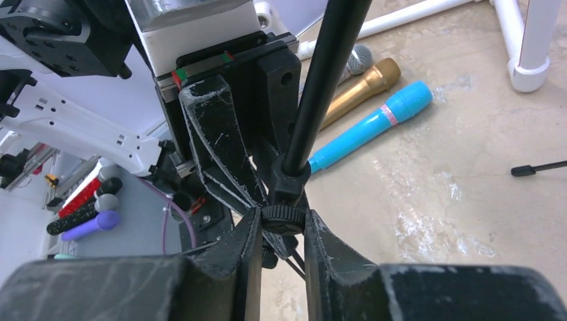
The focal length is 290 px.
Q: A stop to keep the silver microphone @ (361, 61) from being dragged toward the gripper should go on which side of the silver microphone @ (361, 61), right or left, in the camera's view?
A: Left.
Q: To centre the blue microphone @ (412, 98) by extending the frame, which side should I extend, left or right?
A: Right.
